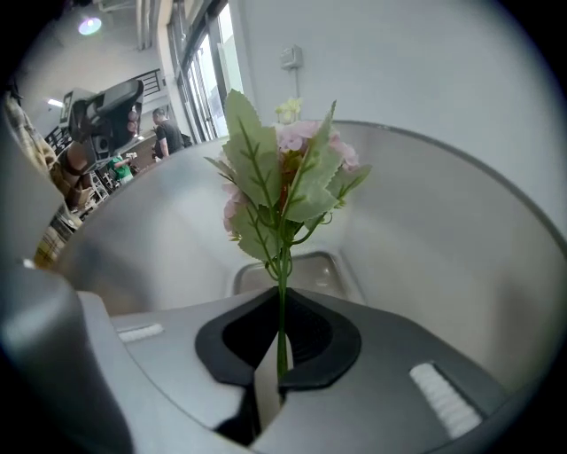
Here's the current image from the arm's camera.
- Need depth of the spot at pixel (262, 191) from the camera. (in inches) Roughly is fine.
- 4 inches
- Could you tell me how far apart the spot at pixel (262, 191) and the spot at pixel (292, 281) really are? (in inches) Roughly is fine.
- 9 inches
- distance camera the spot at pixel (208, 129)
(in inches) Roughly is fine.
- 74 inches
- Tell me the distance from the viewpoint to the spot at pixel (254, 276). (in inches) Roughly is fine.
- 10 inches
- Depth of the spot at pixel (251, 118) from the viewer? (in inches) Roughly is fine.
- 3 inches
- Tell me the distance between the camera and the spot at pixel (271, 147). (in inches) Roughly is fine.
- 3 inches
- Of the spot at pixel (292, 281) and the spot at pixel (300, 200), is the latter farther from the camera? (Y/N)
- N
